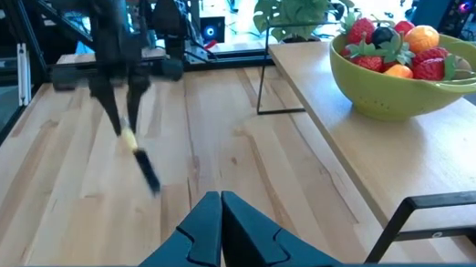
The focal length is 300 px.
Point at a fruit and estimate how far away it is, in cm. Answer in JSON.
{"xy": [422, 38], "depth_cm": 28.9}
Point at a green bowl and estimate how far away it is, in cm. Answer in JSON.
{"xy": [388, 97], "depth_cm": 28.8}
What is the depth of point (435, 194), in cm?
23.6
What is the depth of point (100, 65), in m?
0.40
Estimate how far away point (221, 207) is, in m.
0.09
